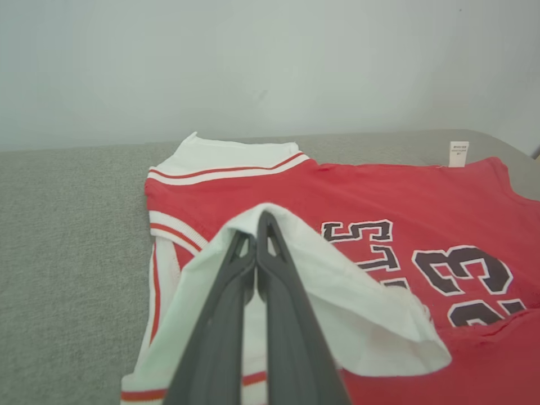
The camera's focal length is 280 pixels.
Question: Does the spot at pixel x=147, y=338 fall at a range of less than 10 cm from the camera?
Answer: no

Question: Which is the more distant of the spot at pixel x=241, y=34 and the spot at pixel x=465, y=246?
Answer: the spot at pixel x=241, y=34

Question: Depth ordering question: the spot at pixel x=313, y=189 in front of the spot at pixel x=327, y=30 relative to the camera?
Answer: yes

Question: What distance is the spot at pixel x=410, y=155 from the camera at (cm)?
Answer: 40.4 cm

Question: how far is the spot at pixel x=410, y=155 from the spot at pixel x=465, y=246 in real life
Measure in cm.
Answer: 19.5 cm

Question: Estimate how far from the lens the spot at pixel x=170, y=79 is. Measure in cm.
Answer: 40.0 cm

